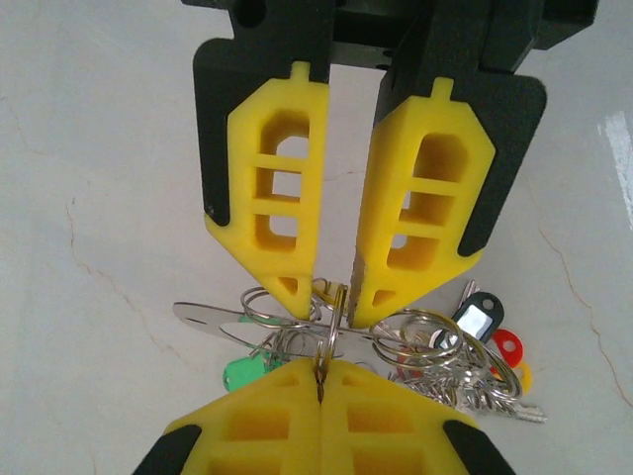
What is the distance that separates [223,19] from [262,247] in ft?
1.113

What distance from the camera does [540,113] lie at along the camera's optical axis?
0.241 feet

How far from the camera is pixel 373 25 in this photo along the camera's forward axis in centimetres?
8.5

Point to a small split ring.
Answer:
(334, 322)

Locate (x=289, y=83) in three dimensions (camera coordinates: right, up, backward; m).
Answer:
(-0.005, 0.029, -0.074)

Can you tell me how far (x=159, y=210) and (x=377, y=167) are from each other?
11.09 inches

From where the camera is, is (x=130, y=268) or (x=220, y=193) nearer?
(x=220, y=193)

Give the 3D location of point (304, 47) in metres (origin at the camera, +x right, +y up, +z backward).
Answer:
(-0.002, 0.035, -0.072)

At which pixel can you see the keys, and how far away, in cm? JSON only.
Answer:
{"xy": [465, 381], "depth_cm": 19.8}

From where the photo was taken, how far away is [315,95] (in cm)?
7.5

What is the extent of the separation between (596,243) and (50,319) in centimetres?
42.8

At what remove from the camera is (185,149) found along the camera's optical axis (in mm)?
336

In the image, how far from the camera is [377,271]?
0.092 meters

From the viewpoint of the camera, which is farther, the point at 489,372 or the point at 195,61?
the point at 489,372

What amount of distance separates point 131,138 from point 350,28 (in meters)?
0.336

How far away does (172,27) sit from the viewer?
380 mm

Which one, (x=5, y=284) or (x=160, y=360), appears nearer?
(x=160, y=360)

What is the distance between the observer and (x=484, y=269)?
0.224m

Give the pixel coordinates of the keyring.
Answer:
[213, 319]

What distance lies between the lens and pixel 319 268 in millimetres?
264
